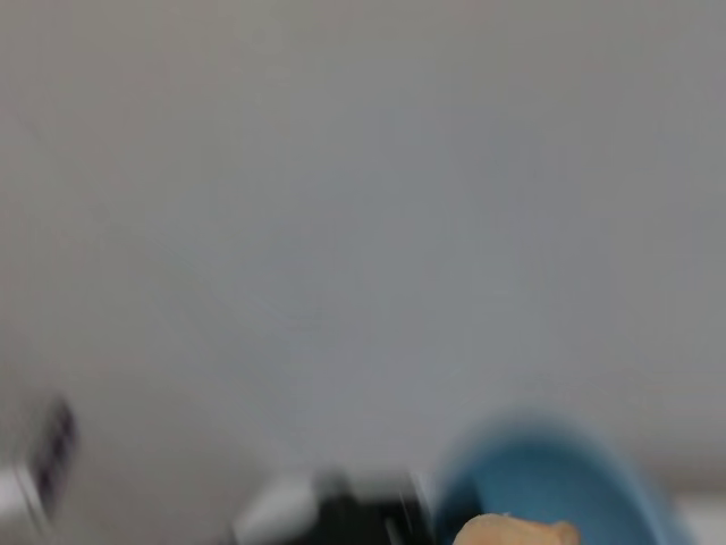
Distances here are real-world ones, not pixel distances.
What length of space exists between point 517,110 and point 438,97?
0.158 ft

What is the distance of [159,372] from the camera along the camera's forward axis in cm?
80.1

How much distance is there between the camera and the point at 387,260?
0.506m

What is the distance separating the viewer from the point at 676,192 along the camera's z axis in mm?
366

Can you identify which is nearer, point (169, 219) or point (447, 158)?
point (447, 158)

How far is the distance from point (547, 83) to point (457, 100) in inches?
2.12

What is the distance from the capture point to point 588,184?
388mm

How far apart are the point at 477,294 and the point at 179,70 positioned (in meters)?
0.264

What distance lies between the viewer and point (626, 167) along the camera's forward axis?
371 mm

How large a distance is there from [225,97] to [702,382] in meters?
0.368

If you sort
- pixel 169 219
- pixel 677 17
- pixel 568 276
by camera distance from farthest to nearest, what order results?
pixel 169 219 > pixel 568 276 > pixel 677 17

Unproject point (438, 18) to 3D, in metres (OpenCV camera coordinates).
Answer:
(0.036, -0.138, 0.373)

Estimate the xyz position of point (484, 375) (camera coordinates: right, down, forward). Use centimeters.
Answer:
(8.8, 7.8, 52.9)

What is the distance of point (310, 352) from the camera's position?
0.631 m

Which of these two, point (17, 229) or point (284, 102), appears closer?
point (284, 102)

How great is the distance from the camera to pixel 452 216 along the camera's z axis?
1.477 feet

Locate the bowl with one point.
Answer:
(546, 478)

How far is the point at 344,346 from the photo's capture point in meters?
0.599
